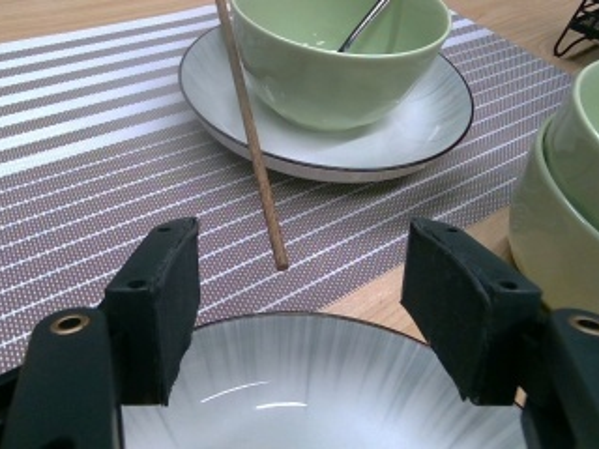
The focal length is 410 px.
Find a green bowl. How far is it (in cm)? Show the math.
Location: (332, 88)
Endpoints: (244, 65), (429, 65)
Span in pixels = 429 - 244 = 185 px
Actual span ≈ 9.7 cm
Distance from the camera = focal length · actual span / span in pixels = 410 · 9.7 / 185 = 21.5 cm
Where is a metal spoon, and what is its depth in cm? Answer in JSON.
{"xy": [369, 17], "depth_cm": 25.2}
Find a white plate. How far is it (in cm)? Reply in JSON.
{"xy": [379, 152], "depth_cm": 24.4}
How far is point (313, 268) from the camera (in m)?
0.198
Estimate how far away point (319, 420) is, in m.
0.143
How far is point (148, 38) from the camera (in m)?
0.328
